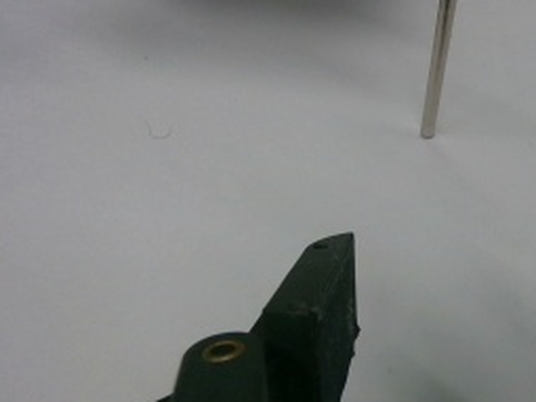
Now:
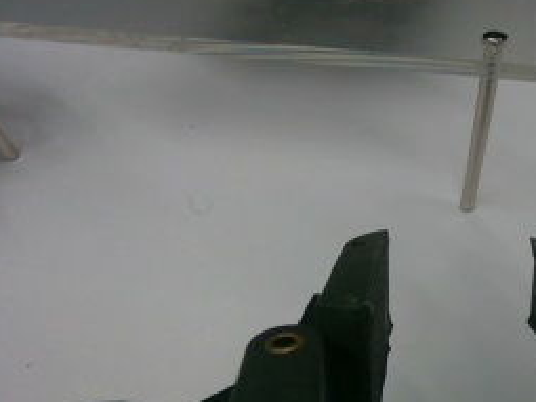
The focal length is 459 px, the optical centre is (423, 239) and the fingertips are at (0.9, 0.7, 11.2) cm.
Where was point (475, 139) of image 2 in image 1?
[434, 64]
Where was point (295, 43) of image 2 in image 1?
out of view
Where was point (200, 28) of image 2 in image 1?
out of view
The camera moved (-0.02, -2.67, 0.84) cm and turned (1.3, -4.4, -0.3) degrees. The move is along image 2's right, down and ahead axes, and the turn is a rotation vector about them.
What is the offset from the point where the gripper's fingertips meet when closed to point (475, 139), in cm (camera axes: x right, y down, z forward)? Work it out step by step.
Same point in image 1: (434, 64)
Lens distortion: small
Without the rotation = (434, 64) rotated by (-1.3, 4.4, 0.3) degrees = (470, 75)
Parallax in y = 75 − 139 = -64 px
Pixels from centre = 75 − 239 = -164 px
Depth = (focal length × move down − pixels from centre × move ahead) ÷ parallax = (459 × (-2.67) − (-164) × 0.84) ÷ (-64) = (-1225.53 − (-137.76)) ÷ (-64) = -1087.77 ÷ (-64) = 17.0 cm
Right of the camera = (x − centre x) × depth ÷ focal length = (475 − 423) × 17.0 ÷ 459 = 1.9 cm
Down from the camera = (y − centre y) × depth ÷ focal length = (139 − 239) × 17.0 ÷ 459 = -3.7 cm
Offset = (right, down, depth) − fingertips = (1.9, -3.7, 17.0) − (0.9, 0.7, 11.2) = (1.0, -4.4, 5.8) cm
Between the fingers? no
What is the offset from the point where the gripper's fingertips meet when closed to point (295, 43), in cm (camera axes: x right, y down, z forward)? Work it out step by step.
Same point in image 1: out of view, so can't triangulate
Depth by eye ≈ 14.1 cm
Right of the camera = (x − centre x) × depth ÷ focal length = (295 − 423) × 14.1 ÷ 459 = -3.9 cm
Down from the camera = (y − centre y) × depth ÷ focal length = (43 − 239) × 14.1 ÷ 459 = -6.0 cm
Offset = (right, down, depth) − fingertips = (-3.9, -6.0, 14.1) − (0.9, 0.7, 11.2) = (-4.8, -6.7, 2.9) cm
Between the fingers? no
